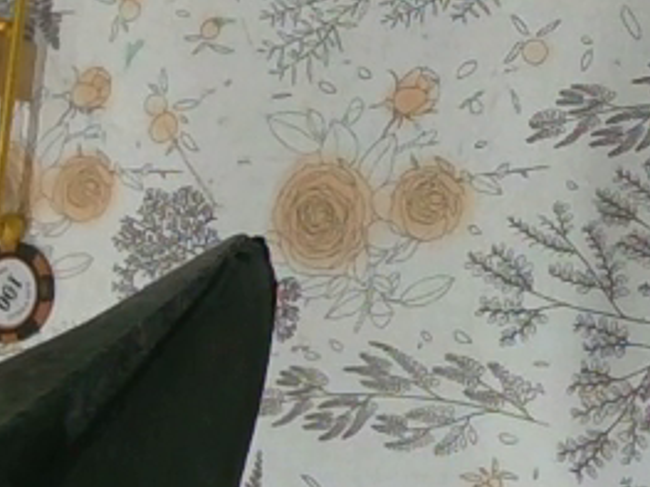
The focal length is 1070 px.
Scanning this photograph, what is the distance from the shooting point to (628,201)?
1.131ft

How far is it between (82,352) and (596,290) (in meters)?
0.268

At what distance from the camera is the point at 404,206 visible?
38.2cm

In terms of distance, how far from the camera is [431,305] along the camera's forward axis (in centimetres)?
37.6

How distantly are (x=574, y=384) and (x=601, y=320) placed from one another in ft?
0.076

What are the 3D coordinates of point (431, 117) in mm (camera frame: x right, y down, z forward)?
(38, -45, 379)

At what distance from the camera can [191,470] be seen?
0.121m

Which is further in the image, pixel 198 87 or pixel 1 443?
pixel 198 87

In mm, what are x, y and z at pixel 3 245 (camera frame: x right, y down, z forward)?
(-125, -1, 460)

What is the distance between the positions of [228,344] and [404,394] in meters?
0.252

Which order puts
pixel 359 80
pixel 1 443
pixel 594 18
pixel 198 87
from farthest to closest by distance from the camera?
pixel 198 87 > pixel 359 80 > pixel 594 18 > pixel 1 443

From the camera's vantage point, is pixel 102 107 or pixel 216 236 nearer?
pixel 216 236

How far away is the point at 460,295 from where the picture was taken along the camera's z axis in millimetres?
371

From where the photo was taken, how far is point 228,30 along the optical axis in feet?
1.376

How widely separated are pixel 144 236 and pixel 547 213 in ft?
0.528

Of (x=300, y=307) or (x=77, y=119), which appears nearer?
(x=300, y=307)

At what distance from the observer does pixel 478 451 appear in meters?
0.367

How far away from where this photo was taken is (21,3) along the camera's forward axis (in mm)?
450

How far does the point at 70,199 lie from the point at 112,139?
1.16 inches

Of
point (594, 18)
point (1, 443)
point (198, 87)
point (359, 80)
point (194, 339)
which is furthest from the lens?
point (198, 87)

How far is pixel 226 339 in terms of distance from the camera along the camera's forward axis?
0.433 ft

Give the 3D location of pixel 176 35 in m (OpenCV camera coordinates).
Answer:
(-0.057, -0.082, 0.430)

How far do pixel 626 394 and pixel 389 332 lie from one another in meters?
0.086
